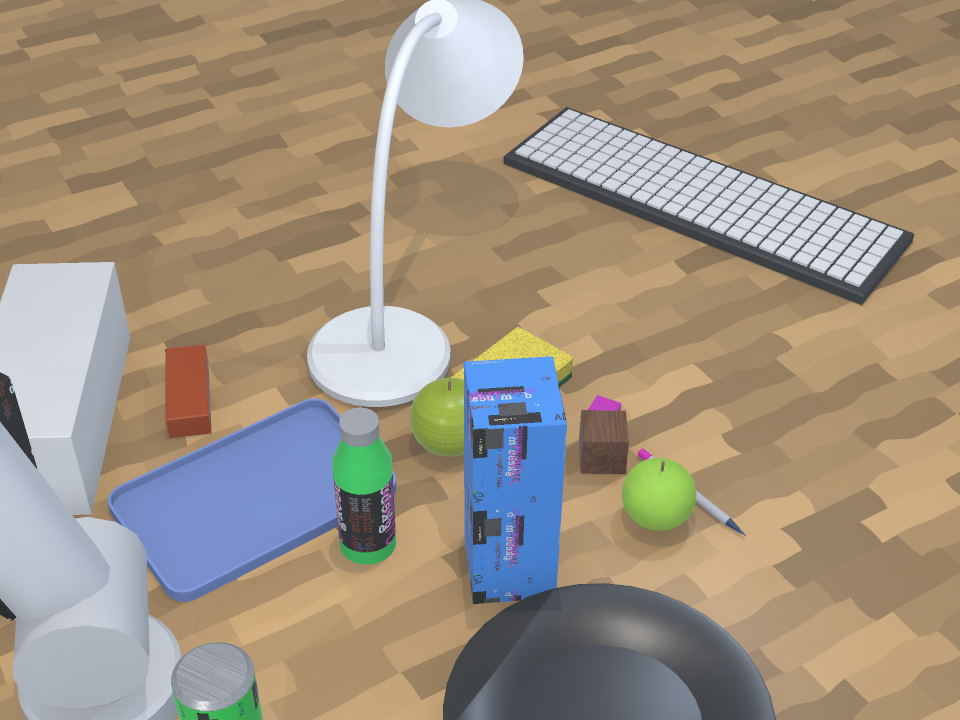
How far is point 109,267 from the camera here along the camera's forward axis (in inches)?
50.14

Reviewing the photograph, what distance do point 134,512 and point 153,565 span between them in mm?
71

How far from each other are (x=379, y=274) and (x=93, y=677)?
0.458 meters

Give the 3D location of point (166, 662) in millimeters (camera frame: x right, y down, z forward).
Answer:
(-229, 221, 1014)

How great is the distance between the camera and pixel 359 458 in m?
1.059

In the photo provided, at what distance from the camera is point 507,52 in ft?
4.391

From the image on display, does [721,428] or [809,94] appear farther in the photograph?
[809,94]

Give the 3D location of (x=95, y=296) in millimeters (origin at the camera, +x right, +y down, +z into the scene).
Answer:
(-344, -57, 1242)

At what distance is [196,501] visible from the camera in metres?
1.177

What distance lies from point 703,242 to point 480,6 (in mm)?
341

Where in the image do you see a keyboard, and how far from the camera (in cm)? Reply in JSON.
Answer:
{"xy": [714, 203], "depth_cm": 148.6}

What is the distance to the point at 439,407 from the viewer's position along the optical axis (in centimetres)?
118.2

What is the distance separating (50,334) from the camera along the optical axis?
47.33 inches

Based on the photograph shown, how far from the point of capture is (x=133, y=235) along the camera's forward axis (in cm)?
146.7

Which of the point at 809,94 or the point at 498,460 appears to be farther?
the point at 809,94

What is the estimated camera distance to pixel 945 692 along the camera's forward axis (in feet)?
3.411

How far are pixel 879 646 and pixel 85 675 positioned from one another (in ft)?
1.937

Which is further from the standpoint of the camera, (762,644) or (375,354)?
(375,354)
